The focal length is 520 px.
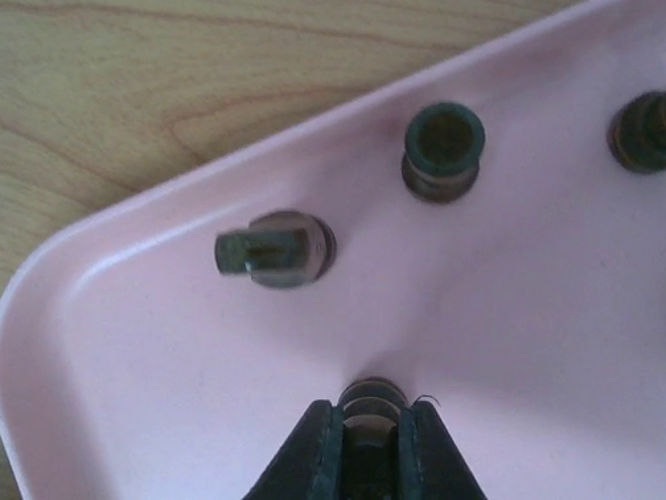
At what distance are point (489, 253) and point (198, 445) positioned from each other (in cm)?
8.2

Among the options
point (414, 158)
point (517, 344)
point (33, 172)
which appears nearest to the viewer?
point (414, 158)

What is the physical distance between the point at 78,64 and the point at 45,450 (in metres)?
0.095

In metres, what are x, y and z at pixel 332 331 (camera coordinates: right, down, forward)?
(0.000, 0.019, 0.121)

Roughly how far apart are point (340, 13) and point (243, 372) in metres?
0.089

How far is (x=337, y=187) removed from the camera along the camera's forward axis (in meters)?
0.121

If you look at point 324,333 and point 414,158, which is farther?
point 324,333

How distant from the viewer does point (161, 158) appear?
13.2 centimetres

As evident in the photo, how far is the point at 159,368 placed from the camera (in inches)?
5.03

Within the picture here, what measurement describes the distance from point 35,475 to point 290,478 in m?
0.087

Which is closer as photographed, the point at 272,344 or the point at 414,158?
the point at 414,158

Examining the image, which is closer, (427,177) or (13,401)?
(427,177)

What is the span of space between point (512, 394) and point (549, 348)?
13mm

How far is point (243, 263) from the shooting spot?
8.7 centimetres

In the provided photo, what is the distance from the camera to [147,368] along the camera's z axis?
12.8cm

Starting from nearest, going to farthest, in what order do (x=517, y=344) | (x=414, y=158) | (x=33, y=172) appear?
(x=414, y=158)
(x=517, y=344)
(x=33, y=172)

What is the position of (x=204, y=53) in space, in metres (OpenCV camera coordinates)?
(-0.032, -0.049, 0.130)

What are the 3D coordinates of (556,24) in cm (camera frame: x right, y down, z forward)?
(4.6, -4.6, 10.2)

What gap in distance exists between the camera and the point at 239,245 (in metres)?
0.087

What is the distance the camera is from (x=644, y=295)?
4.31 inches

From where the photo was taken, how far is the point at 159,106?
0.132 metres

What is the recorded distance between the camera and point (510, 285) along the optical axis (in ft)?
0.375

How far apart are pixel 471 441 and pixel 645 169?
0.071 m
